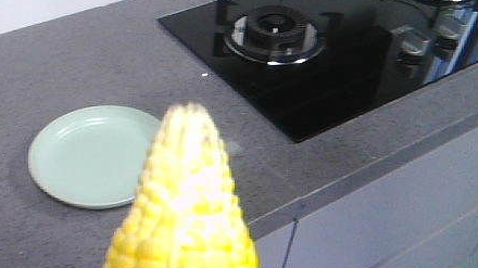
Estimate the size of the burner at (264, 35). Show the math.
Actual span ≈ 16.3 cm
Edge pixels: (226, 35), (319, 35)
Apparent span = 319 − 226 = 93 px
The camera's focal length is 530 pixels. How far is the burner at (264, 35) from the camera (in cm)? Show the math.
Distance = focal length × actual span / apparent span = 530 × 16.3 / 93 = 92.9 cm
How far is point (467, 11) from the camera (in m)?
1.028
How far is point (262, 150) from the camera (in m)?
0.767
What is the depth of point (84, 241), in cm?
65.3
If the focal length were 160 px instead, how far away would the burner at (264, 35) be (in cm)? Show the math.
Distance = focal length × actual span / apparent span = 160 × 16.3 / 93 = 28.0 cm
